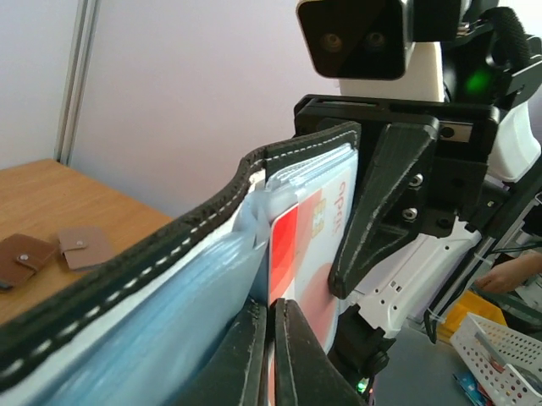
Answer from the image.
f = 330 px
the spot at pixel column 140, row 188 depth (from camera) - 84 centimetres
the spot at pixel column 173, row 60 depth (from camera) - 73 centimetres
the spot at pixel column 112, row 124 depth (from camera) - 80 centimetres
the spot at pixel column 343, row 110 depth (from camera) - 17 centimetres
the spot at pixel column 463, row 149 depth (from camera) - 16 centimetres
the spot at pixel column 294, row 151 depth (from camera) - 10 centimetres
